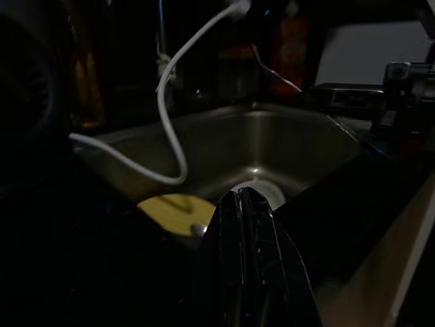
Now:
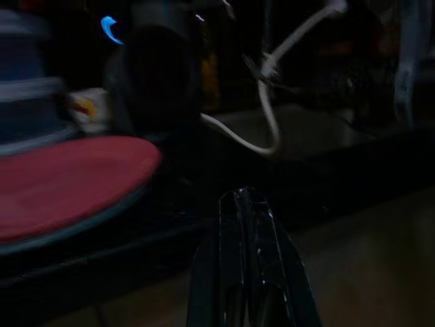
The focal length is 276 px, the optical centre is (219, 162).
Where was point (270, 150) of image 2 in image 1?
[177, 181]
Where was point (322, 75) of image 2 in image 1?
[228, 82]
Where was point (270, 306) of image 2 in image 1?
on the gripper
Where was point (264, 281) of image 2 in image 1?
on the gripper
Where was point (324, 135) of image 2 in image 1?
[235, 148]
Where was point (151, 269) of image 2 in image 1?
out of view
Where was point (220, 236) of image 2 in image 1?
on the gripper
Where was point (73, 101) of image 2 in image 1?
out of view
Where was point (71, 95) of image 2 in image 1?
out of view
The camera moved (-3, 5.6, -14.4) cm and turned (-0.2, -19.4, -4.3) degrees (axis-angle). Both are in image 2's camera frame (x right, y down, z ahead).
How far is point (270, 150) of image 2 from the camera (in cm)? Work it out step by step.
Same point in image 1: (177, 181)
Lens distortion: small
Corrected for the turn = (177, 181) rotated by (0.2, 19.4, 4.3) degrees = (270, 180)
Disparity in y = 180 - 150 = 30 px
Pixels from centre = 180 - 162 = 18 px
Depth = (focal length · move down - pixels from centre · move ahead) / disparity = (276 · 5.6 - 18 · (-14.4)) / 30 = (1545.6 - (-259.2)) / 30 = 1804.8 / 30 = 60.2 cm
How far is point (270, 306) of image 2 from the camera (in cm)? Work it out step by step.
Same point in image 1: it moves with the camera, so can't triangulate
Depth by eye ≈ 6.3 cm
